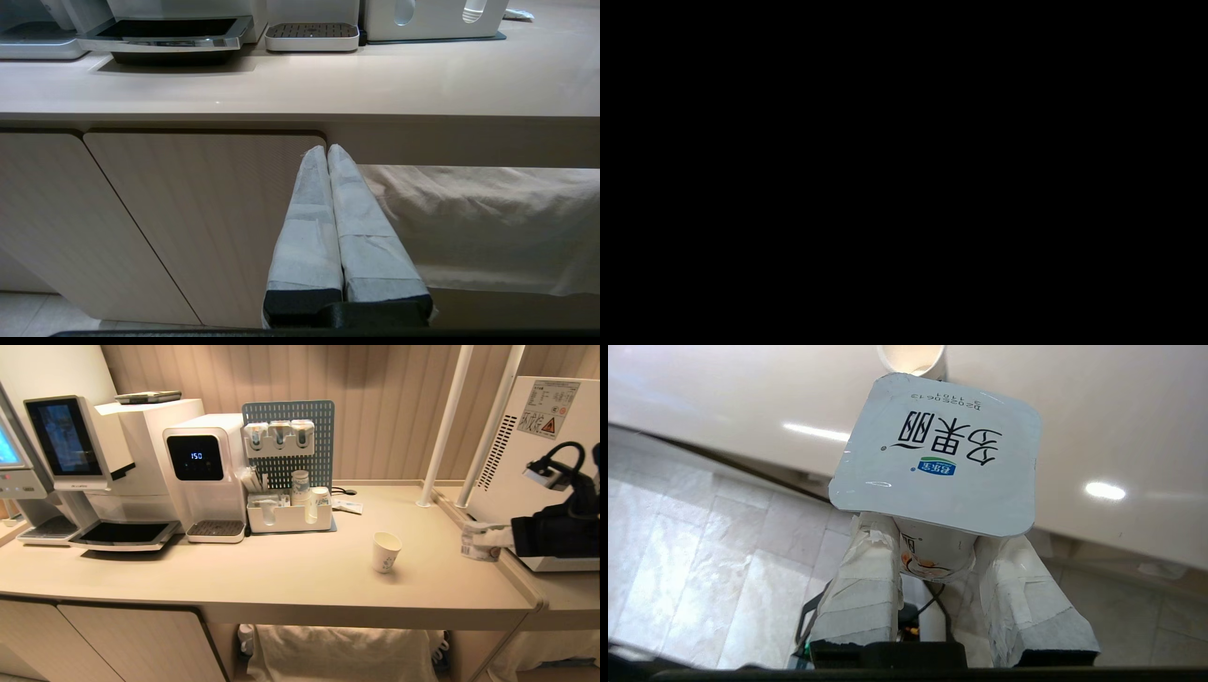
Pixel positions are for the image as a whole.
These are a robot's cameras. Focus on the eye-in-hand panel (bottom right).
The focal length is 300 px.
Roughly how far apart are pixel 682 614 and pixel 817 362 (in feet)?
5.491

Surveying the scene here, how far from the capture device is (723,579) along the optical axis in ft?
4.856

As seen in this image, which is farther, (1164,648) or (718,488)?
(718,488)

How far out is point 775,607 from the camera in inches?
55.37

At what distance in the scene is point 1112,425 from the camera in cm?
31.5

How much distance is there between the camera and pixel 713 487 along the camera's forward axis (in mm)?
1542

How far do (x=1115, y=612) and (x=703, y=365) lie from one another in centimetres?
133.0

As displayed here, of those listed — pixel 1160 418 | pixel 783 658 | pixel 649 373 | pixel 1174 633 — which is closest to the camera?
pixel 1160 418

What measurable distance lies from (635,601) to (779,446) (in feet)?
6.061

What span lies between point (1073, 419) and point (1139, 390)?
0.227ft

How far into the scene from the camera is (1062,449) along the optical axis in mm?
323

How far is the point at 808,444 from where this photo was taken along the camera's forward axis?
40.2 cm

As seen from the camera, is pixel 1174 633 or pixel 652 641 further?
pixel 652 641

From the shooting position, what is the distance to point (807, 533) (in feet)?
4.585

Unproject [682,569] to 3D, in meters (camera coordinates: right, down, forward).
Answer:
(-1.155, 0.283, 1.548)

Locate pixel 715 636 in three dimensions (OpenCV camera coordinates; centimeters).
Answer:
(-95.0, 59.5, 148.1)

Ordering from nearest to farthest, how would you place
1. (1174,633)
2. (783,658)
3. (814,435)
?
(814,435) → (1174,633) → (783,658)

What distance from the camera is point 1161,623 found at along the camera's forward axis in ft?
3.373

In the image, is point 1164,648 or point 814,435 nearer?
point 814,435

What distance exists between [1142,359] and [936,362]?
0.224m

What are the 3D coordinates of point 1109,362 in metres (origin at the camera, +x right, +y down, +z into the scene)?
(0.214, -0.163, 0.326)

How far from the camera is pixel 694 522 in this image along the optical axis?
154.7cm

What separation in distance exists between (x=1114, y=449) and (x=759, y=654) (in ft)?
5.270
